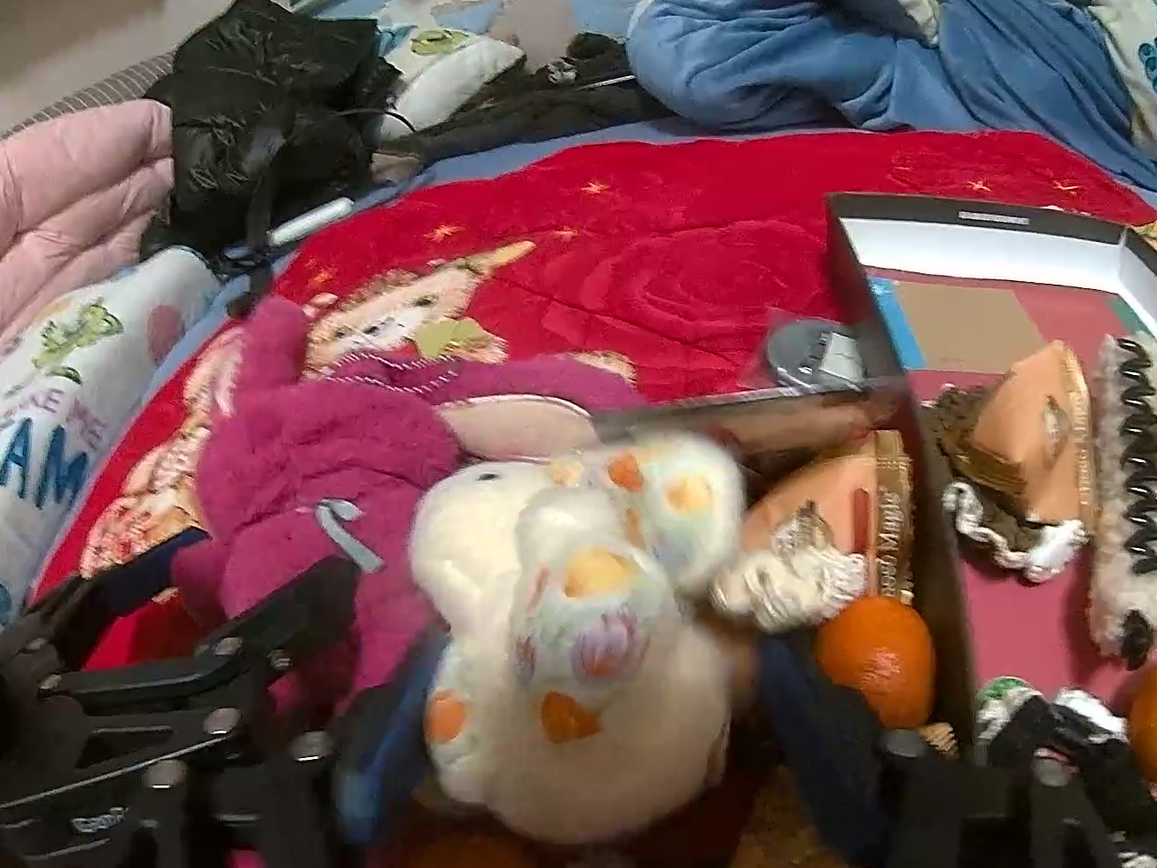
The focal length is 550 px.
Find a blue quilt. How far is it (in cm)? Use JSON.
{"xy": [767, 39], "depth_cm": 45.0}
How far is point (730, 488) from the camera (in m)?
0.114
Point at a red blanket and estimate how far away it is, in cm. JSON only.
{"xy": [653, 263], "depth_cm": 30.2}
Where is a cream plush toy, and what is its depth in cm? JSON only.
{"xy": [580, 696], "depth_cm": 8.5}
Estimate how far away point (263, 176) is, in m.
0.552
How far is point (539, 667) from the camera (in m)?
0.086
